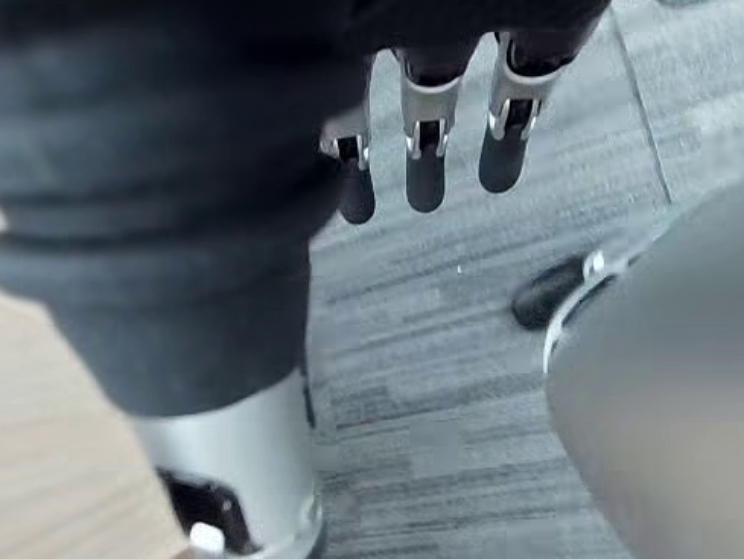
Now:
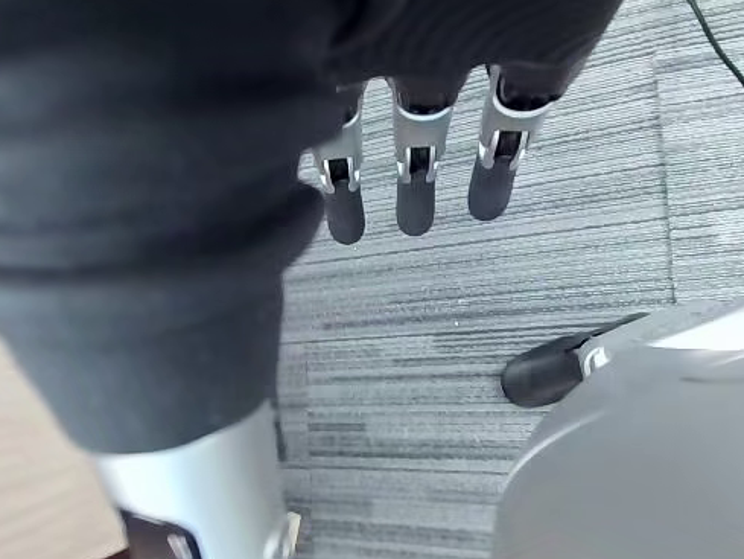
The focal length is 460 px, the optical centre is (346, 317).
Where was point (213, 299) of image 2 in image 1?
on the gripper
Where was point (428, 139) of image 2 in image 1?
moved
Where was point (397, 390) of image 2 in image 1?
[414, 346]
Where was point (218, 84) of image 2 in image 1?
on the gripper
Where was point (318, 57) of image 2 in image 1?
on the gripper
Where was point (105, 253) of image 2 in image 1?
on the gripper
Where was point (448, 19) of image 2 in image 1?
on the gripper
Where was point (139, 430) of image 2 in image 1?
on the gripper
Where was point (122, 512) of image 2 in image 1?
on the gripper
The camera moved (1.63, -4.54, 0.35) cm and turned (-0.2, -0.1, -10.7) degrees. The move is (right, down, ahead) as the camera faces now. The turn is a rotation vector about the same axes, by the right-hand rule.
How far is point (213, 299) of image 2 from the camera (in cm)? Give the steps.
In image 1: it moves with the camera, so can't triangulate
Depth by eye: about 5.1 cm
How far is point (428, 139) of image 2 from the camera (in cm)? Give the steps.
In image 1: it moved, so can't triangulate
Depth by eye: about 15.4 cm
